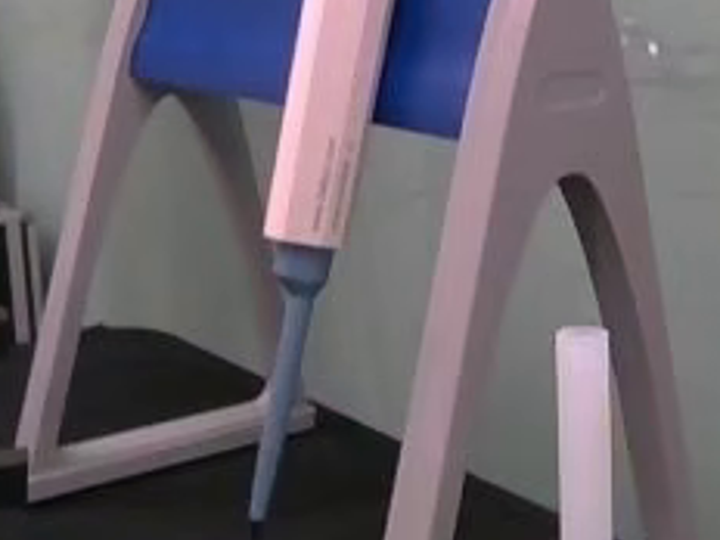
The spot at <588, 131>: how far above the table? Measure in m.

0.205 m

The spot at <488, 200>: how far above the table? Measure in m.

0.187 m

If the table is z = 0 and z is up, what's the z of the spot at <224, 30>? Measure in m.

0.228 m

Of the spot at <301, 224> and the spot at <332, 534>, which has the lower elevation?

The spot at <332, 534>

